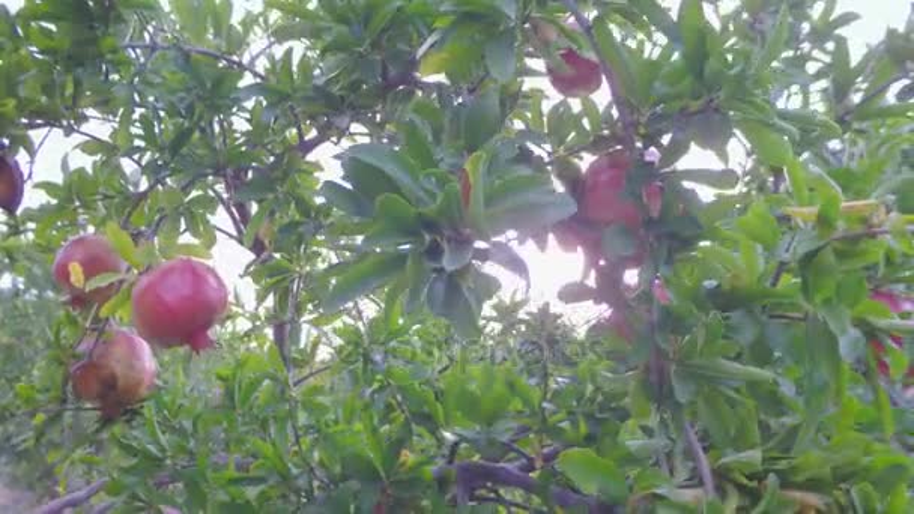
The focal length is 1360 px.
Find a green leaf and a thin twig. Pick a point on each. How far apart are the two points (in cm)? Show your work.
Green leaf: pixel (728, 370), depth ≈ 92.1 cm
Thin twig: pixel (196, 51), depth ≈ 128.3 cm
Offset in the image plane ≈ 50.8 cm
Depth offset = 128.3 − 92.1 = 36.2 cm
Distance = √(offset in the image plane² + depth offset²) = √(50.8² + 36.2²) = 62.4 cm
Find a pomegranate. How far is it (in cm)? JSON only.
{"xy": [179, 304], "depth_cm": 114.3}
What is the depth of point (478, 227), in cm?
87.2
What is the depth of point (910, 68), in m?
1.262
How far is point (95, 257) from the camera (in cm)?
125.9
